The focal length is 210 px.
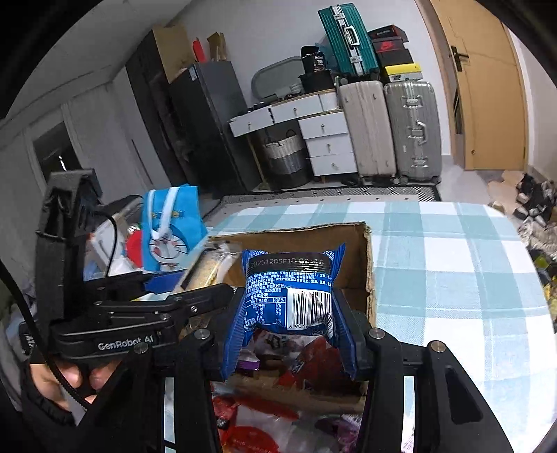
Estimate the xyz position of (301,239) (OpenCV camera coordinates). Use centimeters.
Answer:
(1.4, -0.1, 24.9)

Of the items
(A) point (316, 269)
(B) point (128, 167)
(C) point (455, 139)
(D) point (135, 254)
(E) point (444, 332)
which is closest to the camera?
(A) point (316, 269)

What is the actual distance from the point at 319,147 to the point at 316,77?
668 mm

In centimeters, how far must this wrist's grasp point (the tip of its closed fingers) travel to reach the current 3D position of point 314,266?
2.6

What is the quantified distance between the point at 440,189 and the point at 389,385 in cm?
192.8

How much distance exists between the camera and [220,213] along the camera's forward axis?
2.28 metres

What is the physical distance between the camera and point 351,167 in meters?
1.80

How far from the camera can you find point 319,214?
0.53 metres

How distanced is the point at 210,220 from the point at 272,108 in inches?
52.31

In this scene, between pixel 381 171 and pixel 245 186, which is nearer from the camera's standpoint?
pixel 381 171

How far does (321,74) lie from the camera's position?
4.537 feet

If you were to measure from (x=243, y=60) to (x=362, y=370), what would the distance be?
3.00m

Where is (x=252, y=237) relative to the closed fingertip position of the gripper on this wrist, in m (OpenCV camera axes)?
(-0.047, -0.039, 0.140)

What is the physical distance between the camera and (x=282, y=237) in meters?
0.25

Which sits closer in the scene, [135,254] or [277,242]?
[277,242]

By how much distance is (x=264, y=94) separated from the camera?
6.972ft

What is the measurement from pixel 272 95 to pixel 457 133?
7.028ft

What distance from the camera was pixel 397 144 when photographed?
1.46 m

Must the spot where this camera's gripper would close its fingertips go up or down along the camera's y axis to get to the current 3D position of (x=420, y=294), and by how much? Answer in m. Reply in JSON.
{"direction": "down", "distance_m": 0.038}

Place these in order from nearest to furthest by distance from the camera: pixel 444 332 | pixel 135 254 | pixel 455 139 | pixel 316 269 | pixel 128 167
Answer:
pixel 316 269, pixel 444 332, pixel 135 254, pixel 455 139, pixel 128 167

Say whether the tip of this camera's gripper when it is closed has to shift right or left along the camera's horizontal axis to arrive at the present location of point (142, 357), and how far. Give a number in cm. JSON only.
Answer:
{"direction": "left", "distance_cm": 5.9}

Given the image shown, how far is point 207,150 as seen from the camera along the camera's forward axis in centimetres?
231.6

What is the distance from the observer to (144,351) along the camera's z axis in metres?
0.06

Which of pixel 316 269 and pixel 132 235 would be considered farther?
pixel 132 235

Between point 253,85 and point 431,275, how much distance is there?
2742mm

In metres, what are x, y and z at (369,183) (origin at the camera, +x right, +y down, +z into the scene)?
(0.733, -0.509, 1.791)

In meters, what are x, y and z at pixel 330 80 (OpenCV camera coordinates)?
(0.352, -1.350, 1.414)
